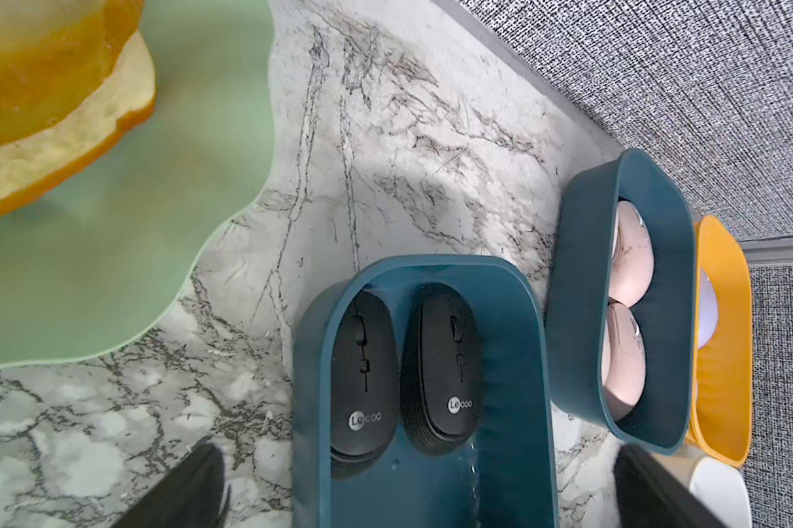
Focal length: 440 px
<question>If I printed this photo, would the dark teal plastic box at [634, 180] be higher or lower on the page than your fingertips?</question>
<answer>Higher</answer>
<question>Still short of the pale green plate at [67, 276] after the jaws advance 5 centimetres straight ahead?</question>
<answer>Yes</answer>
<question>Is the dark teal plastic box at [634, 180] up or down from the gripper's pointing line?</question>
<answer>down</answer>
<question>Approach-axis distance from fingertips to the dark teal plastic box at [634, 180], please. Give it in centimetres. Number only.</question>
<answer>33.7</answer>
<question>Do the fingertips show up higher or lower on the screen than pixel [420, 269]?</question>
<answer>Lower</answer>
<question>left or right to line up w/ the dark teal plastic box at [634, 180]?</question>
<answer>right</answer>
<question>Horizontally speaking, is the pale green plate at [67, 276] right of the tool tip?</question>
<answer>No</answer>
